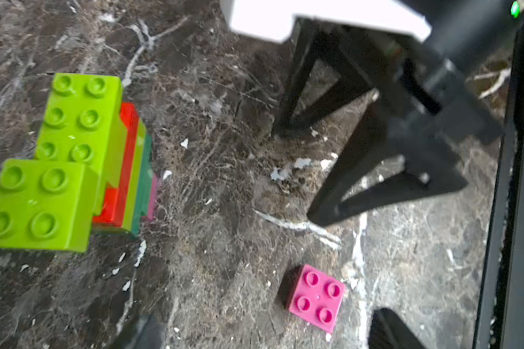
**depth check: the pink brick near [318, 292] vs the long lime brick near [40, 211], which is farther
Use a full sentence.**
Given the pink brick near [318, 292] and the long lime brick near [40, 211], the farther one from the lens is the pink brick.

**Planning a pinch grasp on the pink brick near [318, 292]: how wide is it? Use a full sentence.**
The true width of the pink brick near [318, 292] is 3.3 cm.

